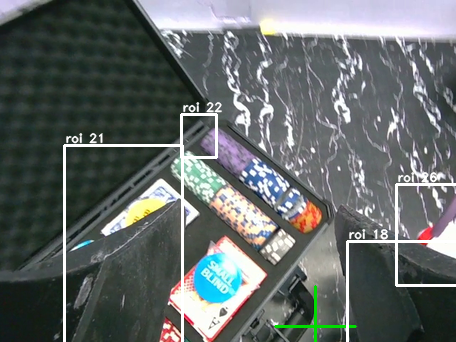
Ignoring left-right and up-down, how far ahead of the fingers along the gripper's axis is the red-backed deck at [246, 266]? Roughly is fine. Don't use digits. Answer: Fifty-seven millimetres.
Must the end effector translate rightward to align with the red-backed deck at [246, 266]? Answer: No.
